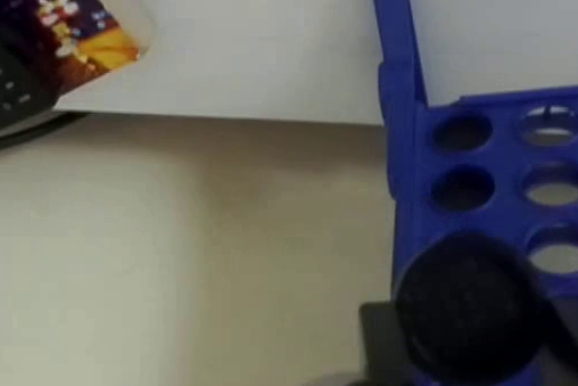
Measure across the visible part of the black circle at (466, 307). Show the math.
True size ≈ 3.1 cm
Edges: (430, 248), (509, 377)
Size in pixels = √((509 - 430)² + (377 - 248)²) = 151 px
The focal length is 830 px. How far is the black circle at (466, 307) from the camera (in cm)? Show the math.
Depth = focal length × true size / size in pixels = 830 × 3.1 / 151 = 17.0 cm
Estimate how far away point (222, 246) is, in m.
0.430
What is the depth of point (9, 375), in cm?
38.3
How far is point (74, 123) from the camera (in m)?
0.492
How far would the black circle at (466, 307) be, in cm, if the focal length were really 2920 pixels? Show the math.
Depth = focal length × true size / size in pixels = 2920 × 3.1 / 151 = 59.9 cm
